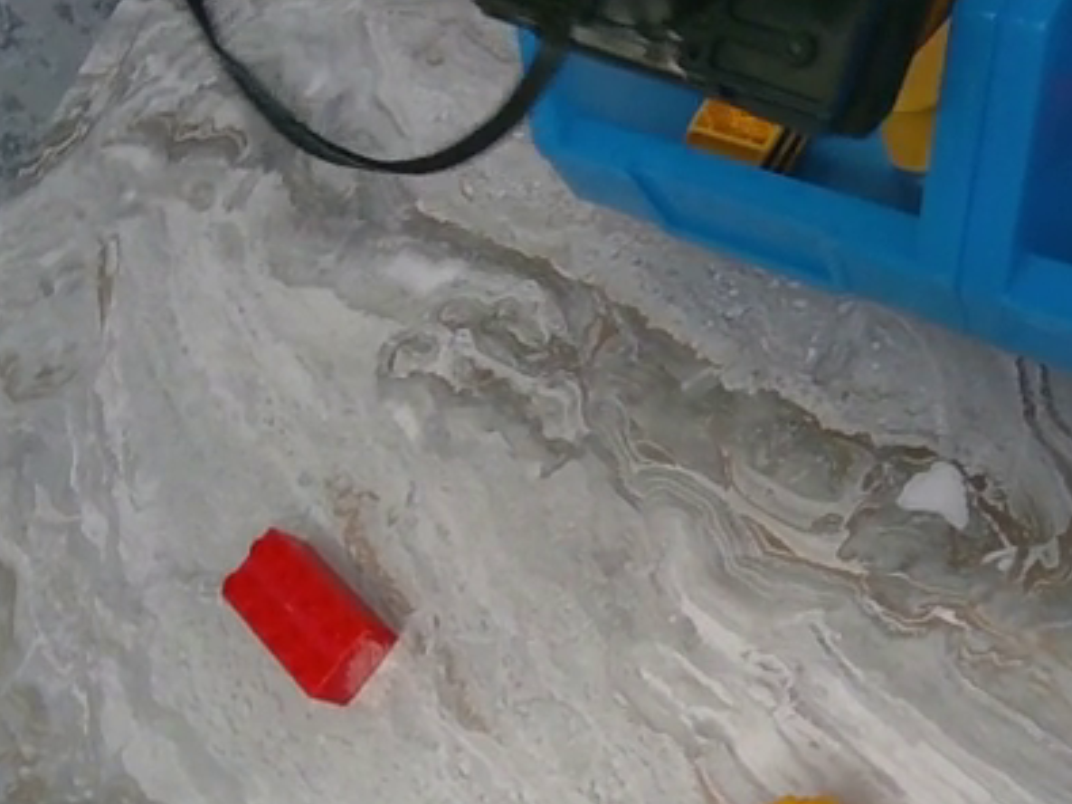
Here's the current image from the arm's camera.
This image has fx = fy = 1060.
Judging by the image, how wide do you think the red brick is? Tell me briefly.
The red brick measures 1.4 inches across.
